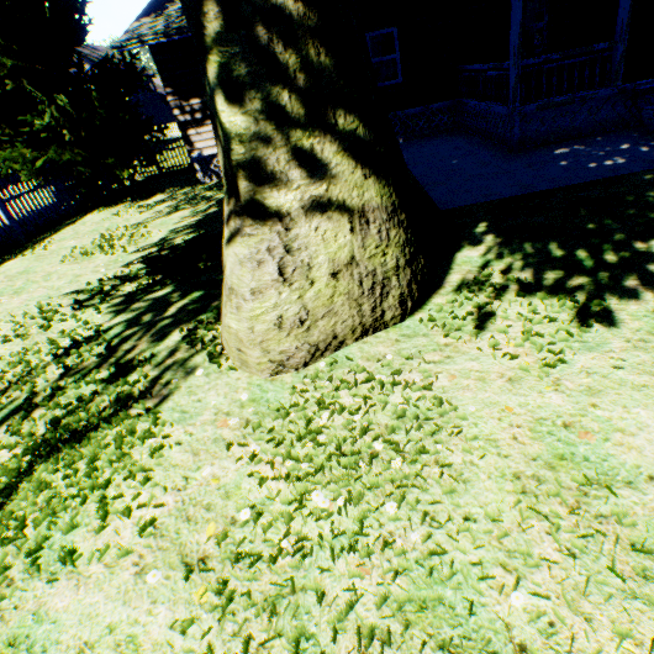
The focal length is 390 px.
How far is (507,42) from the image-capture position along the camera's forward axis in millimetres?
12681

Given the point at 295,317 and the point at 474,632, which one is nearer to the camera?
the point at 474,632

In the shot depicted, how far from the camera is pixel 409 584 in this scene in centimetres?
236

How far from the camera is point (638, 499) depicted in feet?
7.89

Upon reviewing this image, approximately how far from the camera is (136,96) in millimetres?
49694

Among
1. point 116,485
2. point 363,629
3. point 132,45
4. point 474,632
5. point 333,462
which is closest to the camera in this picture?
point 474,632

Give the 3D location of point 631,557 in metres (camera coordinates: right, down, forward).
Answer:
(1.73, 1.31, 2.17)

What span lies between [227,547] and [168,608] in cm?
45

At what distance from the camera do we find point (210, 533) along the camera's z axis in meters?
2.95

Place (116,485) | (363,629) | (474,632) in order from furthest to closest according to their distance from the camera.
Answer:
1. (116,485)
2. (363,629)
3. (474,632)

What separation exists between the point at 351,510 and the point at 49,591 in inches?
83.3

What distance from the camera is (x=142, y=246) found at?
9.72 metres

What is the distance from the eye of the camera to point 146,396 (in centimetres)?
450

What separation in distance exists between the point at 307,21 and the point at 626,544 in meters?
4.48

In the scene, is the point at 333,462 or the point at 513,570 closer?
the point at 513,570

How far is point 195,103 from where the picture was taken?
13945 millimetres

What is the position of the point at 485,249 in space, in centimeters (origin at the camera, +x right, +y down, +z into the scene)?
(238, -116, 571)

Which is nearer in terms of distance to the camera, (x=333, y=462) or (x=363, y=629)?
(x=363, y=629)

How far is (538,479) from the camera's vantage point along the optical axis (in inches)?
105

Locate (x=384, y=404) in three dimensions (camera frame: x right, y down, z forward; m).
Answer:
(0.52, 0.68, 3.51)

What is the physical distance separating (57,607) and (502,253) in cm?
585

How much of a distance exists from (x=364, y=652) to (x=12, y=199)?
50.7 feet

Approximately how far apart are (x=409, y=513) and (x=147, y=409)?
293 centimetres
